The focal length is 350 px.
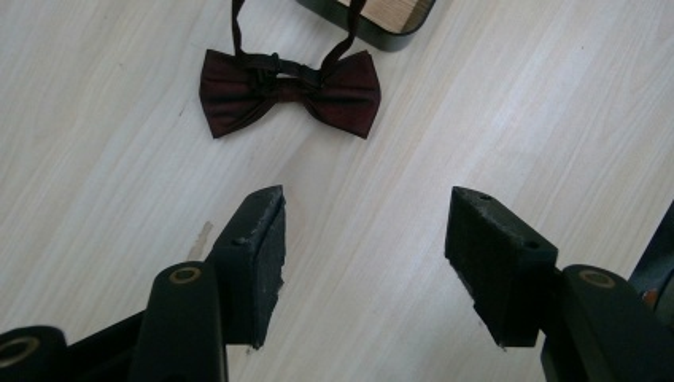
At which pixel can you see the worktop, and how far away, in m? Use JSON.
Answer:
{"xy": [491, 120], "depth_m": 0.248}

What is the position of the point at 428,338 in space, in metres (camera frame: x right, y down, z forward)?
(0.068, 0.107, 0.249)

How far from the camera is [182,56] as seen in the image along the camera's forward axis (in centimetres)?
23.9

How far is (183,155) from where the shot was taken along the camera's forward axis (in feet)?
0.79

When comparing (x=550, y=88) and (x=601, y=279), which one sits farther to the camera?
(x=550, y=88)

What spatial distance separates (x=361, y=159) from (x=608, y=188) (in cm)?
18.4

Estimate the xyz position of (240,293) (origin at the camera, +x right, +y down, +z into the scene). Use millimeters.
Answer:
(-20, 21, 71)

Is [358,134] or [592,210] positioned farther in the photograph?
[592,210]

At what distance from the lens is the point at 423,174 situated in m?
0.25

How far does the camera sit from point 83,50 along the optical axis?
0.24 meters

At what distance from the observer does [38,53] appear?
23.5 centimetres

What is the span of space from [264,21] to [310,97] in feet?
0.22

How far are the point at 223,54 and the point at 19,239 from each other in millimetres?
191

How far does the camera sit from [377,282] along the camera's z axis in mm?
247

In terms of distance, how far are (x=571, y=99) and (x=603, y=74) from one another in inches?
1.20

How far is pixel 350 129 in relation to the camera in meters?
0.23

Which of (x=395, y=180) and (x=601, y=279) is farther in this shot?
(x=395, y=180)

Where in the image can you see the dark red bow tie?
(290, 89)

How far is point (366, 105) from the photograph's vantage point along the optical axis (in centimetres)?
22.7
